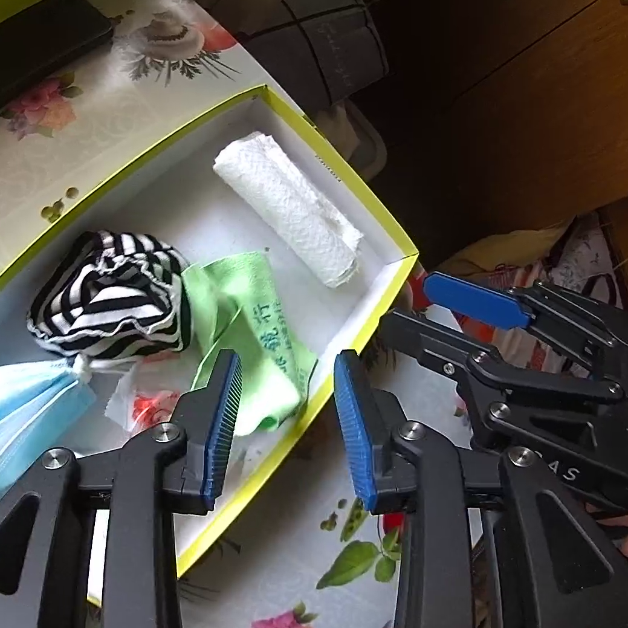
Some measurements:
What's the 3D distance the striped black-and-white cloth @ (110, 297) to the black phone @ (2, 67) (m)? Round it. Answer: approx 0.18 meters
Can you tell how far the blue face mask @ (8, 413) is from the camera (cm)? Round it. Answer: Depth: 12 centimeters.
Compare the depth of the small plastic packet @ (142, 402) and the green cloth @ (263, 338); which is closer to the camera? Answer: That's the small plastic packet.
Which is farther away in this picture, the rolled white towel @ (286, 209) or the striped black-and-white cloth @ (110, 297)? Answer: My answer is the rolled white towel.
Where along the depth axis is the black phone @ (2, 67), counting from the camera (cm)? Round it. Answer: Its depth is about 17 centimeters.
